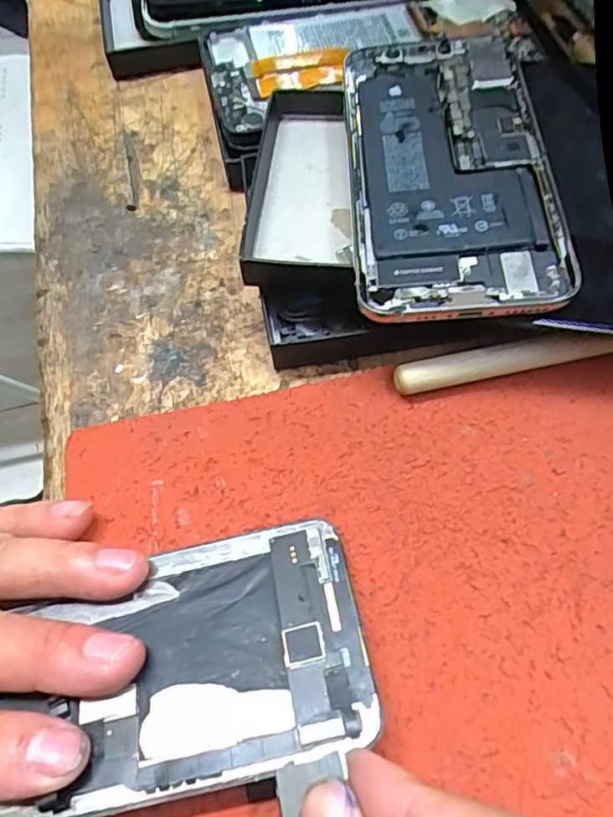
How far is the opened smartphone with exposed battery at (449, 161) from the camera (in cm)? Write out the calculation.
Endpoints: (458, 39), (458, 320)
True span ≈ 10.1 cm
Span in pixels = 320 - 39 = 281 px
Focal length ≈ 600 px
Distance = focal length * true span / span in pixels = 600 * 10.1 / 281 = 21.6 cm
